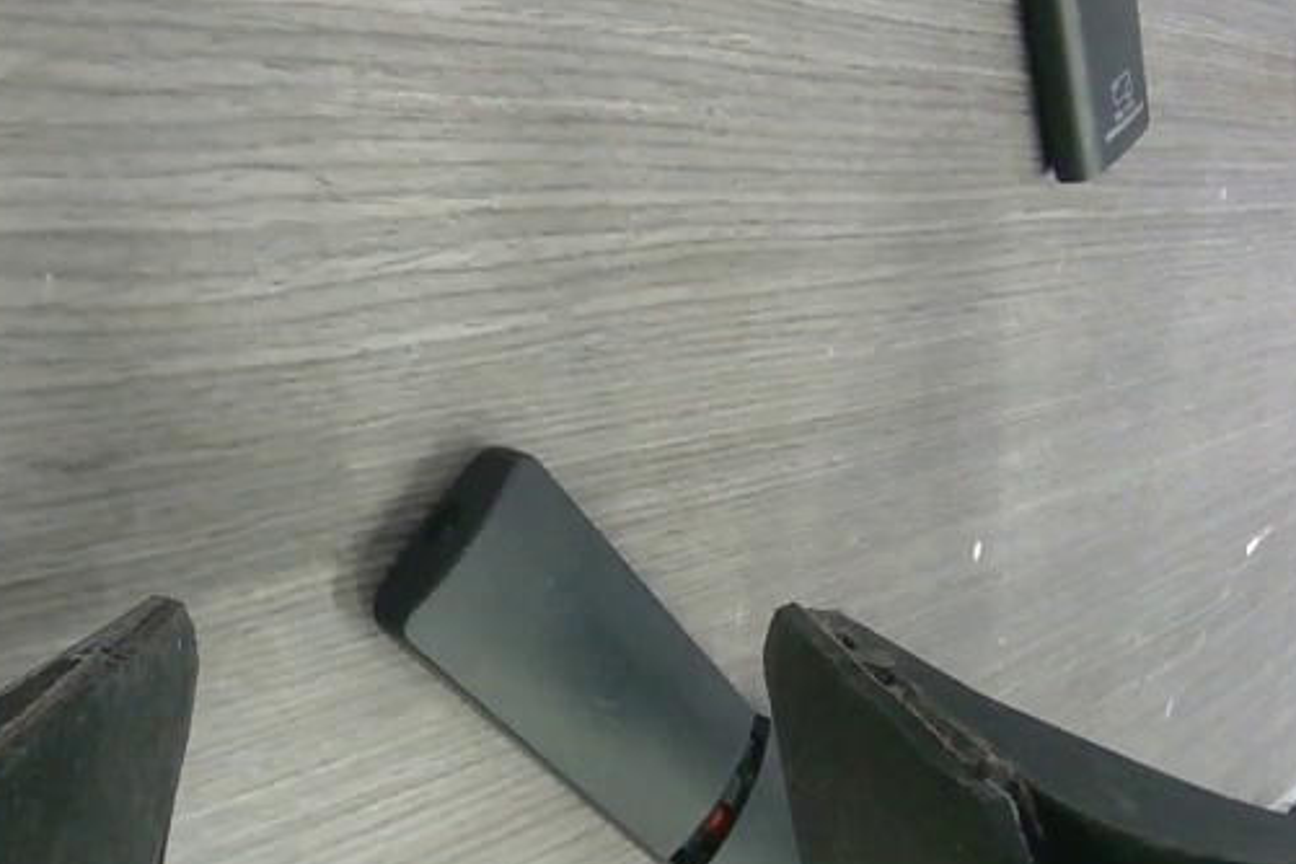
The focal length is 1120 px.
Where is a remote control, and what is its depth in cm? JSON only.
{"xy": [591, 684], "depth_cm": 20.2}
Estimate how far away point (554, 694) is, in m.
0.198
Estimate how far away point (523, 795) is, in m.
0.217
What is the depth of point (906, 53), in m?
0.250
